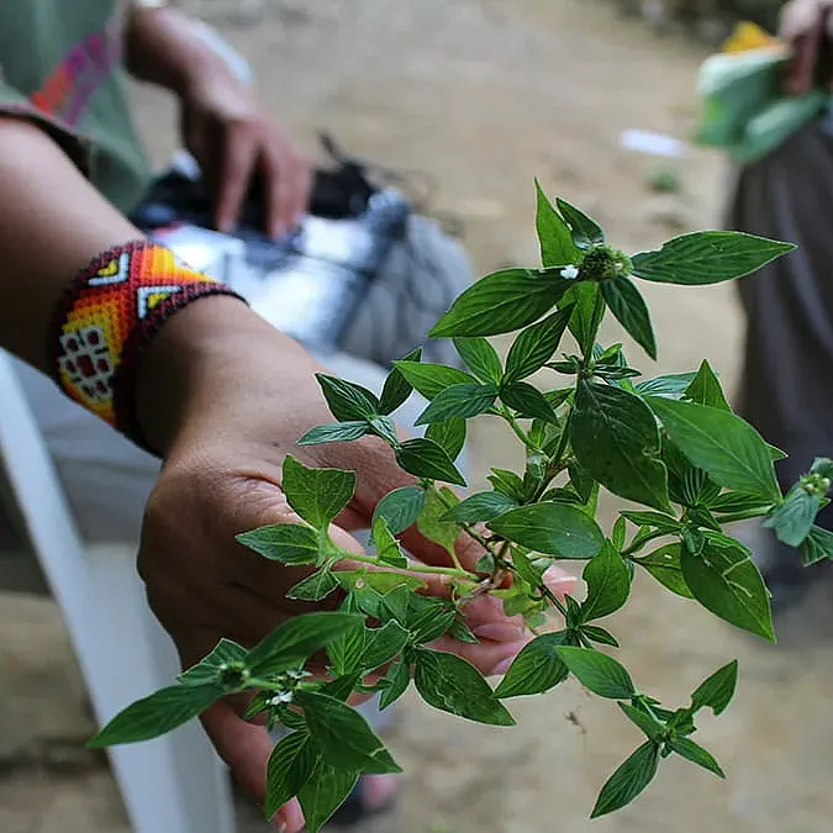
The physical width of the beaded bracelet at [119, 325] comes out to 0.045 m.
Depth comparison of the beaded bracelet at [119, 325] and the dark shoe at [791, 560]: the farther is the dark shoe.
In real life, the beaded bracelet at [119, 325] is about 0.082 m long.
